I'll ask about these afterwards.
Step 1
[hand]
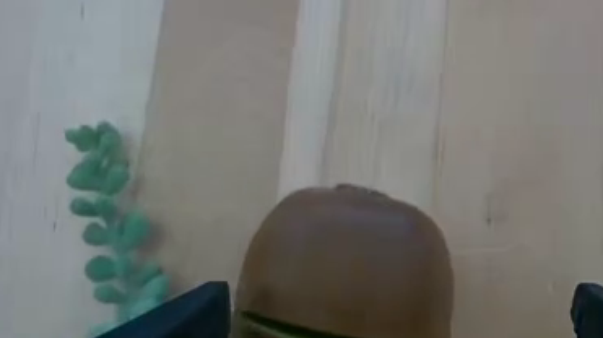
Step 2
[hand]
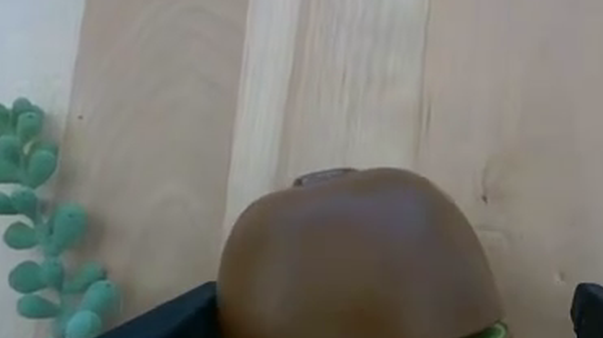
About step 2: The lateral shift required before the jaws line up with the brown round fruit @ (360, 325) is 0.4 inches left.
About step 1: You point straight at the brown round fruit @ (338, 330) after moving 0.5 inches left and 0.1 inches down.
